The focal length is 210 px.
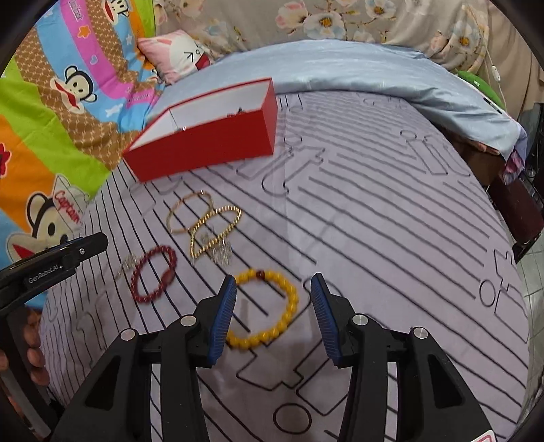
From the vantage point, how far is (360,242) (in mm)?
165

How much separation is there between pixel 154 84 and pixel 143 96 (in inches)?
4.36

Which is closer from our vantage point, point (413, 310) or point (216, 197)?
point (413, 310)

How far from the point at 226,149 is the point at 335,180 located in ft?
0.458

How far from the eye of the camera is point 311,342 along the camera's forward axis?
127 mm

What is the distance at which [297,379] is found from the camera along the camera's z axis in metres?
0.113

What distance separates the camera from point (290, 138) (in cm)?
27.8

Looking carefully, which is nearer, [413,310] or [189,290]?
[413,310]

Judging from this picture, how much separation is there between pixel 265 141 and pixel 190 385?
0.248 meters

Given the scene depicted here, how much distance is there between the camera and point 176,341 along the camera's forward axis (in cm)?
6.3

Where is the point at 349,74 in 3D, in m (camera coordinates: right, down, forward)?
(0.180, -0.366, 0.379)

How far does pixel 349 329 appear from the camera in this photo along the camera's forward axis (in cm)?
7.3

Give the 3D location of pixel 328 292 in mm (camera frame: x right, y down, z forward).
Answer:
(27, 31, 98)

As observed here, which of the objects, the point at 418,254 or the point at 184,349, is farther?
the point at 418,254

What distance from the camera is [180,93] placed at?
527 mm

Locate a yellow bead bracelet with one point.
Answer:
(268, 306)

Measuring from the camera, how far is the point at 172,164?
0.879ft

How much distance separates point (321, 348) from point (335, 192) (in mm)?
145
